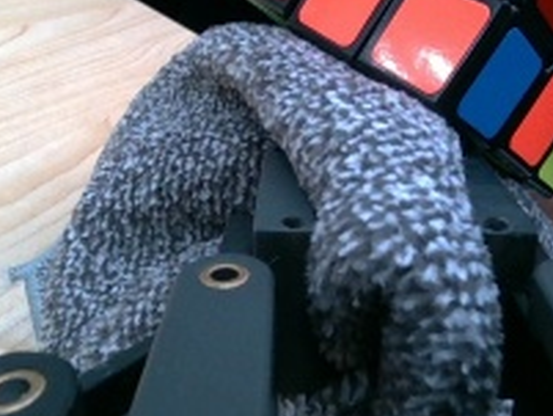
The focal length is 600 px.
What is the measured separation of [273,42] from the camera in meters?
0.107

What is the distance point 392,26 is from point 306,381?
0.058 meters

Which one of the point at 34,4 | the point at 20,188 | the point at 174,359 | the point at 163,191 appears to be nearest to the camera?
the point at 174,359

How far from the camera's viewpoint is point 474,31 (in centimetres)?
9.7

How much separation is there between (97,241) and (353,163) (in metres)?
0.061

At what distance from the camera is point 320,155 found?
0.281ft

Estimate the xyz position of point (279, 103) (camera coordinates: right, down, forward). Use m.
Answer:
(0.001, -0.017, 0.095)

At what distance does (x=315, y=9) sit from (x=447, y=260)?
0.174 feet

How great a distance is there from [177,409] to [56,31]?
39.8 cm

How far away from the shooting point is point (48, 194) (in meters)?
0.271

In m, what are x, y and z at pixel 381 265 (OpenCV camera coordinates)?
(0.013, 0.007, 0.073)

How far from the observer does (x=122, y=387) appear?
74mm

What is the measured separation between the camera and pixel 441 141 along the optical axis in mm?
83

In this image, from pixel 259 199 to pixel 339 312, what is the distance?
0.021m

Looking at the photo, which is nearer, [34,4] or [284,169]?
[284,169]

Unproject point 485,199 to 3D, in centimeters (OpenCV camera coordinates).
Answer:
(3.2, -0.1, 8.9)

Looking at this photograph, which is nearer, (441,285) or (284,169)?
(441,285)

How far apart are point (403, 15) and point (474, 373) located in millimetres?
65

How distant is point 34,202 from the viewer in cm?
26.4

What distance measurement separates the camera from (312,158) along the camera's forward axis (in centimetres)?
8.7

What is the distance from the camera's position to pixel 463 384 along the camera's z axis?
0.232ft

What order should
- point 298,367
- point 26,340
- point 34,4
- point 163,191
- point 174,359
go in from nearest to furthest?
1. point 174,359
2. point 298,367
3. point 163,191
4. point 26,340
5. point 34,4

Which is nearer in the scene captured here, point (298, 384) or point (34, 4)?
point (298, 384)
